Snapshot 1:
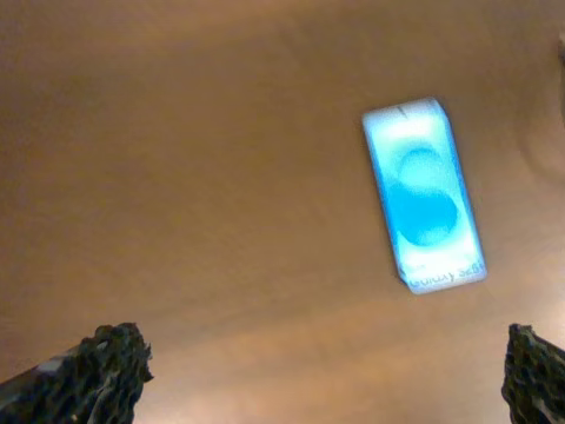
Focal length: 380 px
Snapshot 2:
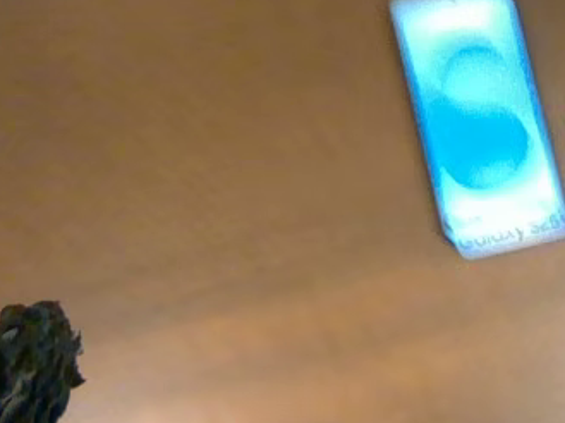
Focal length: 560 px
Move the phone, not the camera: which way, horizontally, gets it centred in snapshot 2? Left
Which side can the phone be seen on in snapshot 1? Right
